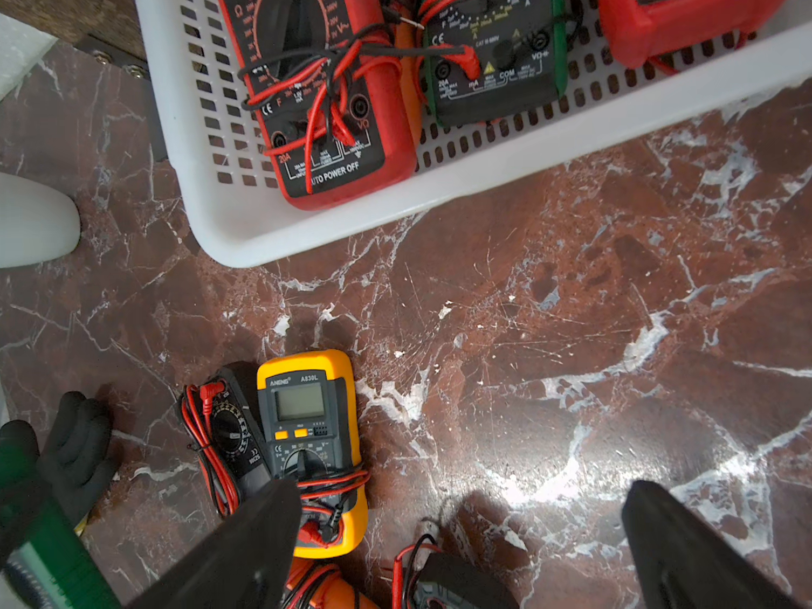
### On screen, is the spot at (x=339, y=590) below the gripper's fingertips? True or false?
True.

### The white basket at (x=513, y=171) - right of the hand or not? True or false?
true

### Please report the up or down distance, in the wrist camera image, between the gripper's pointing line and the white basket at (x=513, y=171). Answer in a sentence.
Jog 6.3 cm up.

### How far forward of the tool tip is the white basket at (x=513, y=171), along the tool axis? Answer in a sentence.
The white basket at (x=513, y=171) is 8.1 cm ahead.

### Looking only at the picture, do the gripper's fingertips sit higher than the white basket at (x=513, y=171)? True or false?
False.

